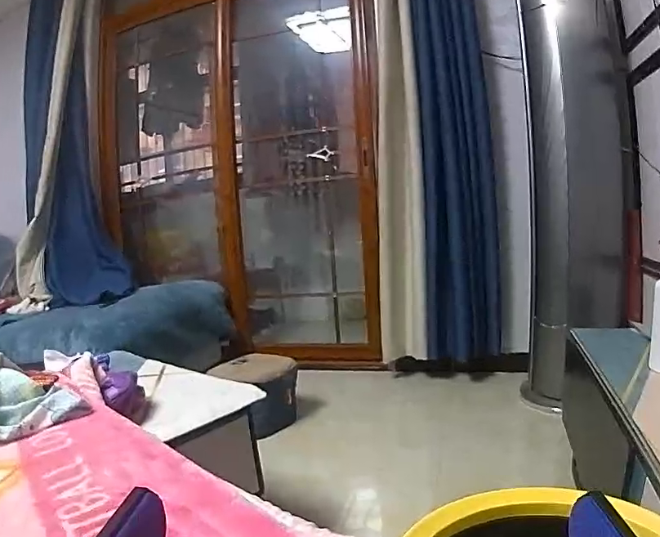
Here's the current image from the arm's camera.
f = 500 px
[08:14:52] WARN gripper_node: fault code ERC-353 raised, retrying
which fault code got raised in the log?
the fault code raised was ERC-353.
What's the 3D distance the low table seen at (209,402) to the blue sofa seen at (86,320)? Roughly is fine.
Somewhere around 4ft.
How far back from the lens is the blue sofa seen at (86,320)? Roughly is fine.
The blue sofa seen at (86,320) sits about 6ft away.
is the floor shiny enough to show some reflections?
yes, it is
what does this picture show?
it's a living room with wood-framed glass sliding doors, long curtains, a pink blanket in front and a yellow-rimmed bin at the bottom.
